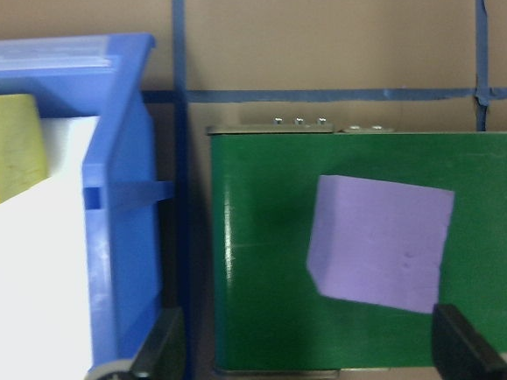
Query: What would you say the width of the purple block at (380, 242) is?
Result: ~8.2 centimetres
